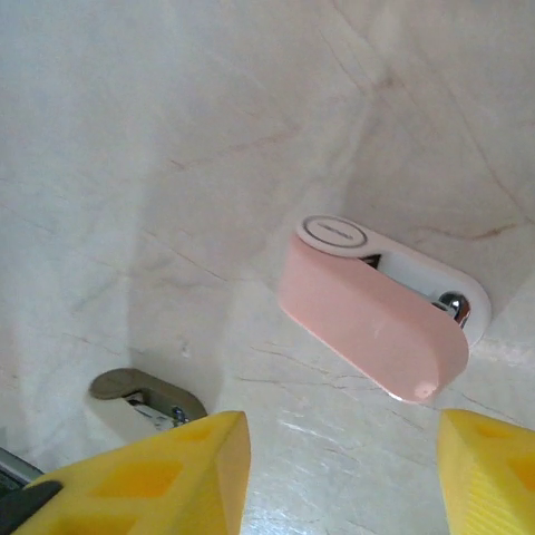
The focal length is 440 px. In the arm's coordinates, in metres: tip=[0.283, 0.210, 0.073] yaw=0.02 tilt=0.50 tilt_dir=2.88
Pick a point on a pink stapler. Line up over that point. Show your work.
Pink stapler: pixel (401, 314)
Going straight down, the gripper lands at: (384, 376)
Gap right in the image ≈ 0.003 m
Gap up in the image ≈ 0.017 m
Image right, in the arm's axes = (cos(yaw), sin(yaw)) = (cos(0.02), sin(0.02)) = (1.000, 0.020)
Image up, in the arm's axes = (-sin(yaw), cos(yaw)) = (-0.020, 1.000)
Move = gap right × image right + gap up × image up = 0.003 × (1.000, 0.020) + 0.017 × (-0.020, 1.000) = (0.003, 0.017) m
Target = tip + move = (0.283, 0.210) + (0.003, 0.017) = (0.286, 0.227) m
Length of the move = √(0.003² + 0.017²) = 0.017 m
Lined up before moving (within 0.02 m)? 0.017 < 0.02, so yes
